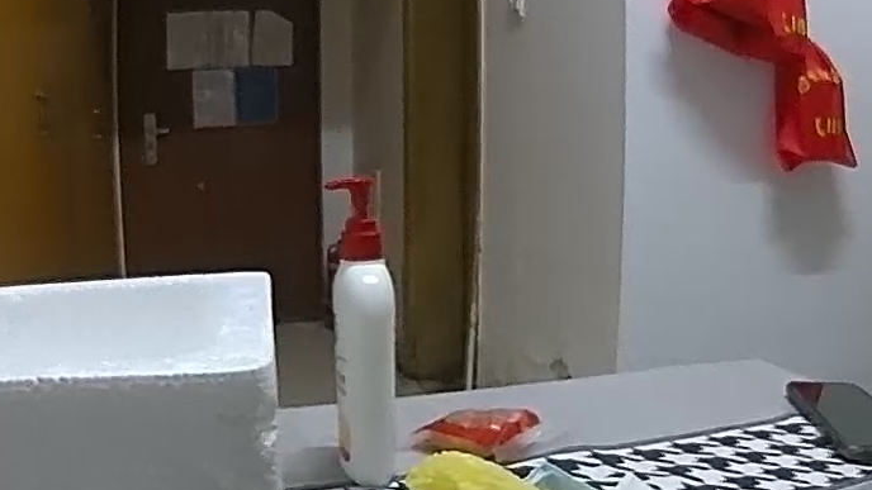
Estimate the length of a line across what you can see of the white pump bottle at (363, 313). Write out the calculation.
Physical span ≈ 20.0 cm
Edge pixels: (357, 175), (372, 483)
Span in the image = √((372 - 357)² + (483 - 175)²) = 308 px
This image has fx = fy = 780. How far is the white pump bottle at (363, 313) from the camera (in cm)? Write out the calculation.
Distance from the camera = focal length · physical span / span in the image = 780 · 20.0 / 308 = 50.6 cm
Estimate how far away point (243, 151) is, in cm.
382.3
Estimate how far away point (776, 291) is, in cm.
167.1
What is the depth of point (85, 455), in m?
0.214
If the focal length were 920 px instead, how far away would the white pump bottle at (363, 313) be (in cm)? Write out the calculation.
Distance from the camera = focal length · physical span / span in the image = 920 · 20.0 / 308 = 59.7 cm
